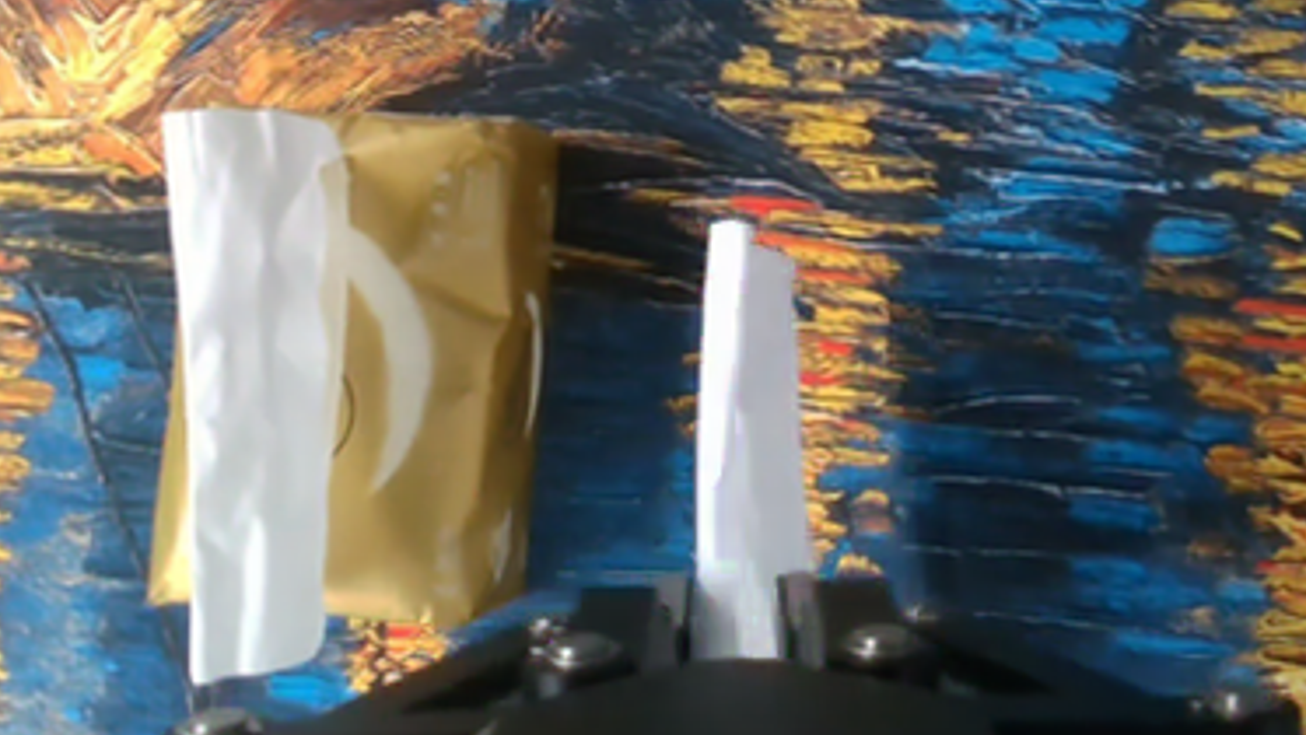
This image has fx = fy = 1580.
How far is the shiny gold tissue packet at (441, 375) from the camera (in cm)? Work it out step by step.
Physical size: about 12.8 cm
Edge pixels: (441, 120), (441, 624)
Size in pixels = 624 - 120 = 504 px
Depth = focal length * physical size / size in pixels = 1580 * 12.8 / 504 = 40.1 cm
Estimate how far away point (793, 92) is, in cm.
45.4
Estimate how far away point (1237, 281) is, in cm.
43.7
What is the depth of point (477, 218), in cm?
40.8
